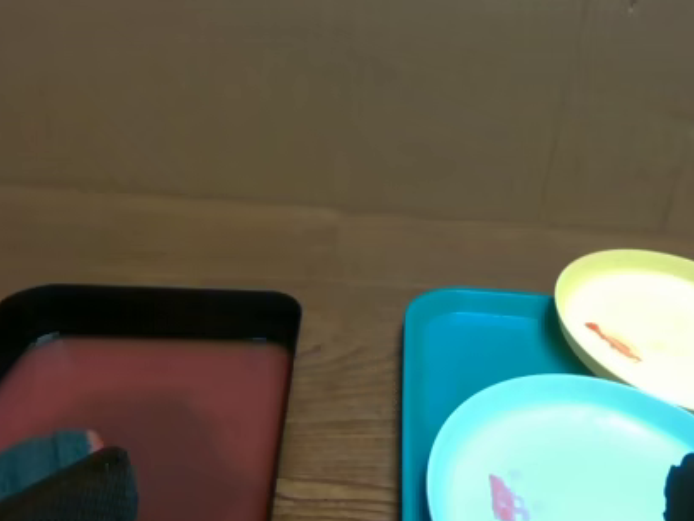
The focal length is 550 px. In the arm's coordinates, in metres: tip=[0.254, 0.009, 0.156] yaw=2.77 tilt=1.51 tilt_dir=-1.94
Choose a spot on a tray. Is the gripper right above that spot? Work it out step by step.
Tray: at (482, 333)
Going straight down, the gripper lands: below the picture
Gap right in the picture: about 0.075 m
Gap up in the picture: about 0.281 m
Picture right, in the arm's axes = (cos(yaw), sin(yaw)) = (cos(2.77), sin(2.77)) = (-0.932, 0.363)
Picture up, in the arm's axes = (-sin(yaw), cos(yaw)) = (-0.363, -0.932)
Move = gap right * picture right + gap up * picture up = 0.075 * (-0.932, 0.363) + 0.281 * (-0.363, -0.932) = (-0.172, -0.235) m
New position = tip + move = (0.254, 0.009) + (-0.172, -0.235) = (0.082, -0.226) m
Distance to move = sqrt((-0.172)^2 + (-0.235)^2) = 0.291 m
Lined up (within 0.02 m)? 0.291 >= 0.02, so no
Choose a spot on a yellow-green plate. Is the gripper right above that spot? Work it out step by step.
Yellow-green plate: at (676, 331)
Going straight down, the gripper lands: below the picture
Gap right in the picture: about 0.227 m
Gap up in the picture: about 0.289 m
Picture right, in the arm's axes = (cos(yaw), sin(yaw)) = (cos(2.77), sin(2.77)) = (-0.932, 0.363)
Picture up, in the arm's axes = (-sin(yaw), cos(yaw)) = (-0.363, -0.932)
Move = gap right * picture right + gap up * picture up = 0.227 * (-0.932, 0.363) + 0.289 * (-0.363, -0.932) = (-0.316, -0.187) m
New position = tip + move = (0.254, 0.009) + (-0.316, -0.187) = (-0.062, -0.178) m
Distance to move = sqrt((-0.316)^2 + (-0.187)^2) = 0.367 m
Lined up (within 0.02 m)? 0.367 >= 0.02, so no
